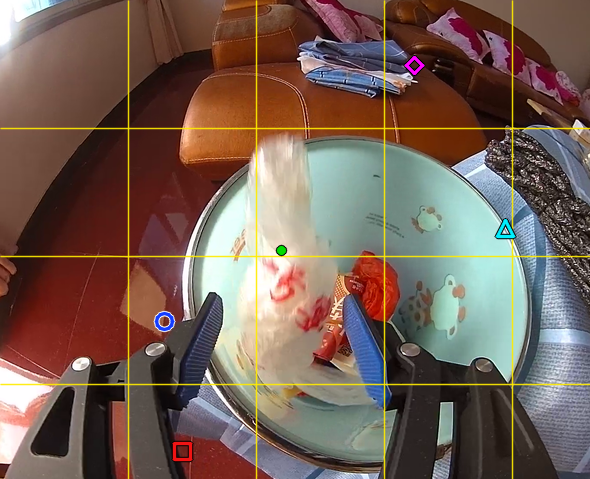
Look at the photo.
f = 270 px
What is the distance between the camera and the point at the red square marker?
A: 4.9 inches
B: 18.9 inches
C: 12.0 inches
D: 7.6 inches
B
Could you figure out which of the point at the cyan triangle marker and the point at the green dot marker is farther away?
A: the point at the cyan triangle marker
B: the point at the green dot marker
A
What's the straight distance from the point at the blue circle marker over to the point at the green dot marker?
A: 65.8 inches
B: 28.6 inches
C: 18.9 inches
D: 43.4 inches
B
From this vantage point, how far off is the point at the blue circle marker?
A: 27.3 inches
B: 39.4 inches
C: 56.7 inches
A
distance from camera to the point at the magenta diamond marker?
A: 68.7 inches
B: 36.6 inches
B
